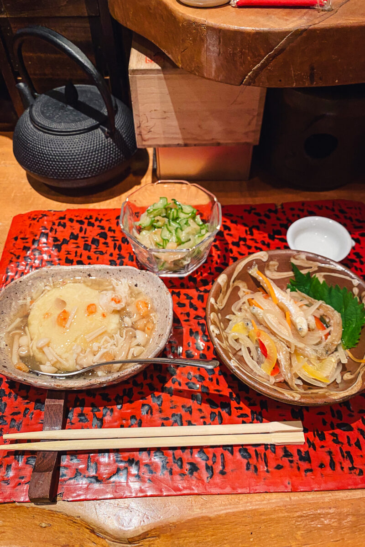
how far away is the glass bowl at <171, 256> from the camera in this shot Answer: Close to 49.7 cm.
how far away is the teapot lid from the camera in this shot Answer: Close to 58.3 cm.
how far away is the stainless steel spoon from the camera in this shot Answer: Close to 42.5 cm.
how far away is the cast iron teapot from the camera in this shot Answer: Close to 57.2 cm.
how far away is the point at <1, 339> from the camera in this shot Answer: Close to 44.6 cm.
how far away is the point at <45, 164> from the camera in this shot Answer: Close to 57.8 cm.
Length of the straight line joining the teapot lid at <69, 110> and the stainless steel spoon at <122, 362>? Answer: The distance is about 32.1 cm.
